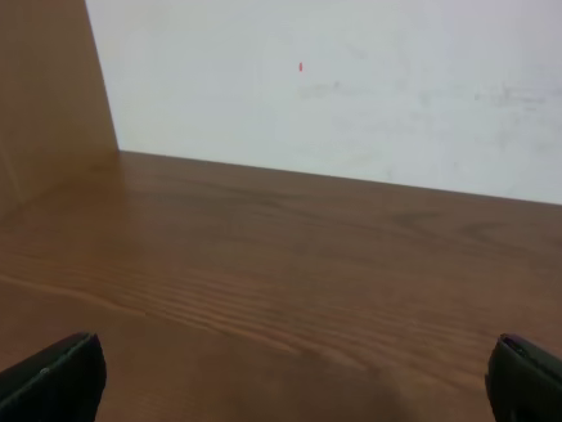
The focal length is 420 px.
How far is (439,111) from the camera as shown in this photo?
22.38 inches

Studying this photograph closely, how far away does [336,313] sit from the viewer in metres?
0.410

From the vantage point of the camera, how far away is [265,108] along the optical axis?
652mm

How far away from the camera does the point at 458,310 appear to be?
40.8 cm

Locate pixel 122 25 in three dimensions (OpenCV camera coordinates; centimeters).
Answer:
(-24.7, -29.1, 65.4)

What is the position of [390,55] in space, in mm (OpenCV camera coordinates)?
(146, -207, 552)

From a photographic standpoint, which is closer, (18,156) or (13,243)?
(13,243)

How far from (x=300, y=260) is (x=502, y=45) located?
0.362 metres

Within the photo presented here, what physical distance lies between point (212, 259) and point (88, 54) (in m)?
0.426

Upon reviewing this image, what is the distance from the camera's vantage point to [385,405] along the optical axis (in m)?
0.323

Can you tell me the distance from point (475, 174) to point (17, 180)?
0.657m

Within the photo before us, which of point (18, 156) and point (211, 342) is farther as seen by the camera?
point (18, 156)

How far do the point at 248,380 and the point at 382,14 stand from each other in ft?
1.508

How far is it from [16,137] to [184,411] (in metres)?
0.466

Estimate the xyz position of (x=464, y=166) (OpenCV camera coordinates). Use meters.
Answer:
(0.267, -0.064, 0.597)

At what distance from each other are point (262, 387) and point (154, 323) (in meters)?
0.131

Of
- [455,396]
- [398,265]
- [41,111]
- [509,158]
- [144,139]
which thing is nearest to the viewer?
[455,396]

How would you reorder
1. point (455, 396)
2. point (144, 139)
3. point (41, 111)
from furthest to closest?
point (144, 139) → point (41, 111) → point (455, 396)

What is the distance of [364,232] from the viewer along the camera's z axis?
20.96 inches

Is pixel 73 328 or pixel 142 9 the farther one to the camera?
pixel 142 9

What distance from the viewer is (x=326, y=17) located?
1.812 ft

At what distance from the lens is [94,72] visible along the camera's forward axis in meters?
0.698

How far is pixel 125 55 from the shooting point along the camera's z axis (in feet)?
2.239
